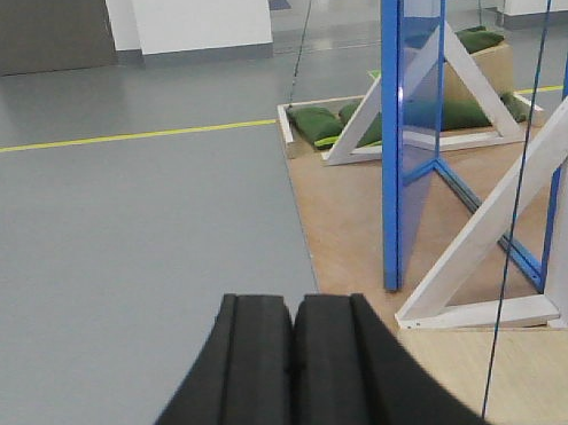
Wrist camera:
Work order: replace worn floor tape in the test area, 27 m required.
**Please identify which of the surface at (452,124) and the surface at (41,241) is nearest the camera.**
The surface at (41,241)

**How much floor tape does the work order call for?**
27 m

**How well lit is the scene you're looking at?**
Evenly and fairly brightly lit

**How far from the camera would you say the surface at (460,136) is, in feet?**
8.2 ft

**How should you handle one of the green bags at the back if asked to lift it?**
Grip it firmly and support its weight from below.

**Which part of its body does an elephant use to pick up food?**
An elephant picks up food with its trunk.

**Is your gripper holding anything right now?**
No, the dark fingers at the bottom edge don't appear to be holding anything.

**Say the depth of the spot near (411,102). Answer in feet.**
5.0 ft

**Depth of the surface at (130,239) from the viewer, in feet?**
6.8 ft

